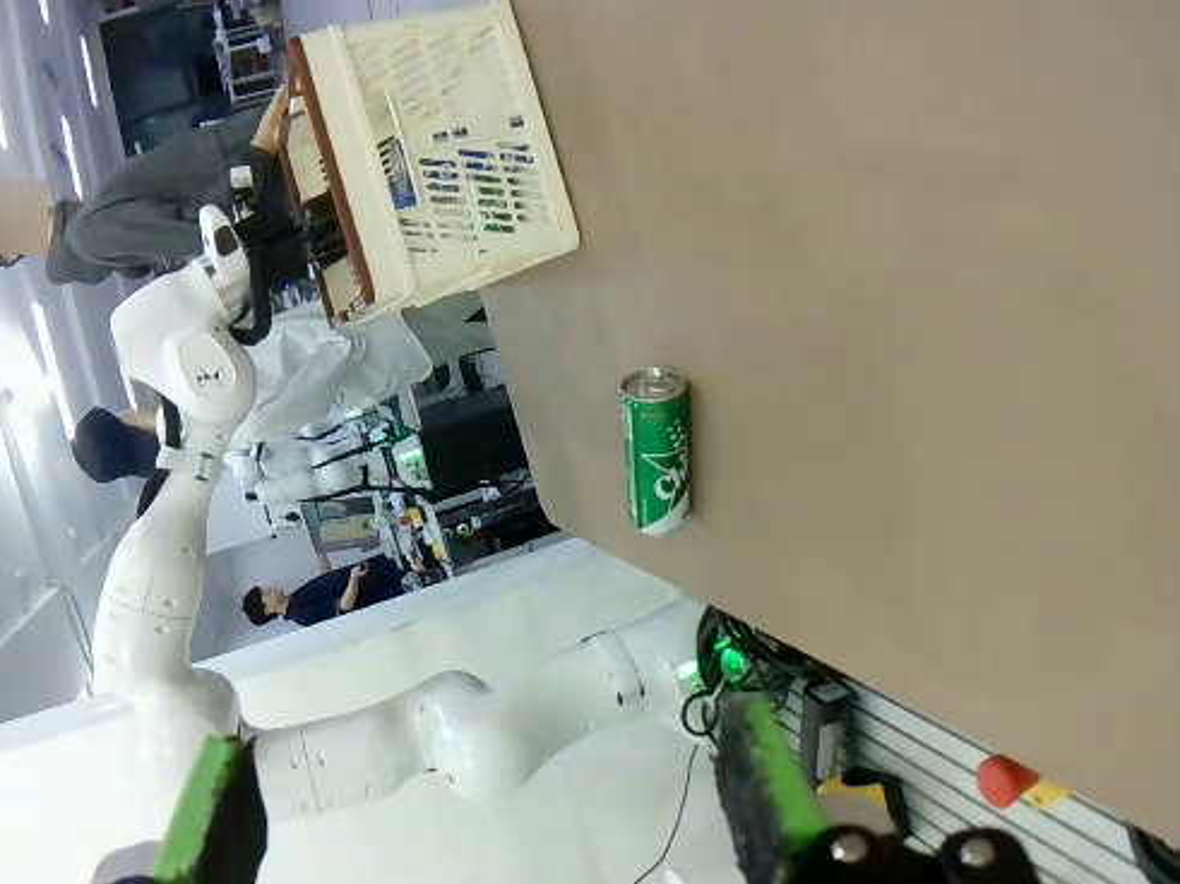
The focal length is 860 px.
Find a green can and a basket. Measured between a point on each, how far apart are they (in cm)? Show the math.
Green can: pixel (657, 407), depth ≈ 64.7 cm
Basket: pixel (416, 150), depth ≈ 70.8 cm
Gap across the image ≈ 30.2 cm
Depth gap = 70.8 - 64.7 = 6.1 cm
Distance = √(gap across the image² + depth gap²) = √(30.2² + 6.1²) = 30.8 cm
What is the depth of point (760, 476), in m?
0.600
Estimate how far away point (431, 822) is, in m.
1.249
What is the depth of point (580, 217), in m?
0.749
